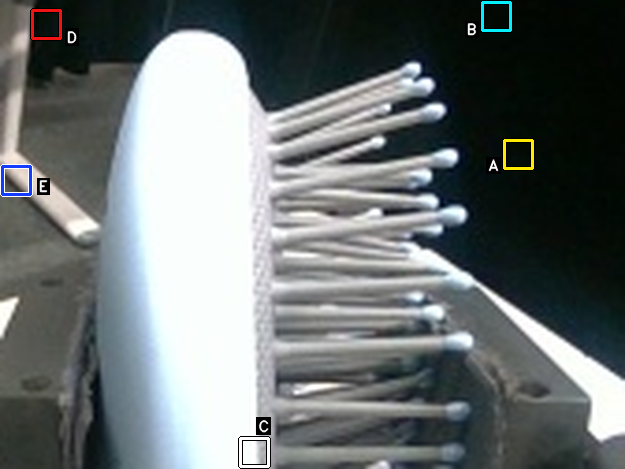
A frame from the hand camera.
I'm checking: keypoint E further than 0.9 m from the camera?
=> Yes
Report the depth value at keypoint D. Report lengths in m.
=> 2.10 m
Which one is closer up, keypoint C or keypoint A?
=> Keypoint C
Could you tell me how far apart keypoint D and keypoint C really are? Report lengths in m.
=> 2.22 m
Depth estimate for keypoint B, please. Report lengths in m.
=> 1.40 m
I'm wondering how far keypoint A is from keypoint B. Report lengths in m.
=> 0.23 m
